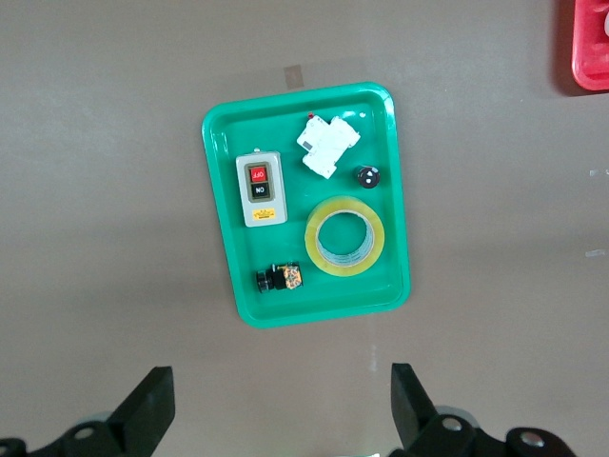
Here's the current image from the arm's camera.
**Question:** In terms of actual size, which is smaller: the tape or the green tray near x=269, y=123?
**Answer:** the tape

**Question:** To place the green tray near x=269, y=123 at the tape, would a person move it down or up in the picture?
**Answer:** down

